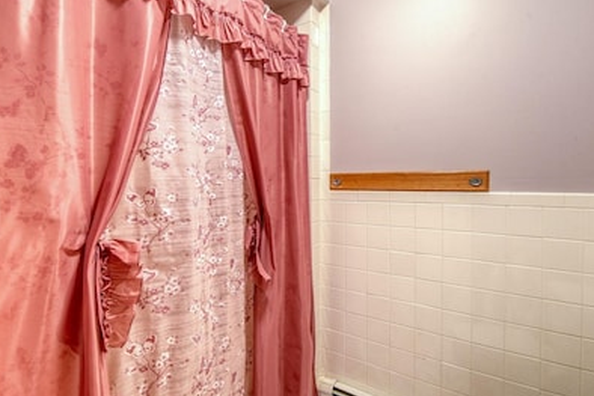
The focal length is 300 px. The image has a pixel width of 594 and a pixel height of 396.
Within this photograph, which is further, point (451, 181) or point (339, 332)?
point (339, 332)

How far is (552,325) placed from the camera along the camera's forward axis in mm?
1029

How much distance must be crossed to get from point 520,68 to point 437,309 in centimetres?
94

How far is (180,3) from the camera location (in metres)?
0.81

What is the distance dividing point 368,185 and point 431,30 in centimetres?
67

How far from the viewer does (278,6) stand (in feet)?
4.77

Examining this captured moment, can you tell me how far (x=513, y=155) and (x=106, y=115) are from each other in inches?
49.8

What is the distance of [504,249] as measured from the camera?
3.58 ft

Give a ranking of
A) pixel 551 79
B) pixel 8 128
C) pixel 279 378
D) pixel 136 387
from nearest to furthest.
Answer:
pixel 8 128
pixel 136 387
pixel 551 79
pixel 279 378

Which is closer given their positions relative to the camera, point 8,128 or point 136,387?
point 8,128

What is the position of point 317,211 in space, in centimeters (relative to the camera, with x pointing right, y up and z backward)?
(10, -6, -149)

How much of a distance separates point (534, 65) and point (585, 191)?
451 millimetres

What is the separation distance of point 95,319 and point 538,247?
132 cm

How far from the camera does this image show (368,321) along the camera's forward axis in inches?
54.6

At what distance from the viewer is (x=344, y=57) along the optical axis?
4.52ft

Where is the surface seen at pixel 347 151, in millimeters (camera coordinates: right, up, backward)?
(239, 225, -1407)

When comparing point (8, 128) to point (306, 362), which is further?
point (306, 362)

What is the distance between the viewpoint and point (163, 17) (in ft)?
2.61

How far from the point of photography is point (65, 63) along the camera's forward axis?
0.63 m

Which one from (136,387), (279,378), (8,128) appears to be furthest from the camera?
(279,378)

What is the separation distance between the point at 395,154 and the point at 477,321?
71cm

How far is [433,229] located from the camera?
1.22 metres

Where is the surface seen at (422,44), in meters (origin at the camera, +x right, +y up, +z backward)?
(0.51, 0.62, -1.19)
